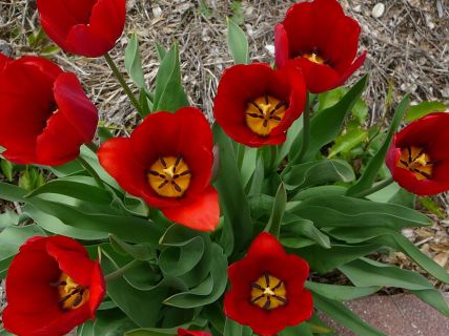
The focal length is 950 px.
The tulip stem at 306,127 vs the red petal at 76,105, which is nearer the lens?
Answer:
The closer one is the red petal.
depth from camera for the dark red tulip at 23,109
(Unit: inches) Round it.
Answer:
It's 31 in away.
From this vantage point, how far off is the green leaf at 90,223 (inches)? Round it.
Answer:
That's 35 in.
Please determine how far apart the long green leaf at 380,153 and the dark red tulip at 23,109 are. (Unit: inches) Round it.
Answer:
Approximately 14 in.
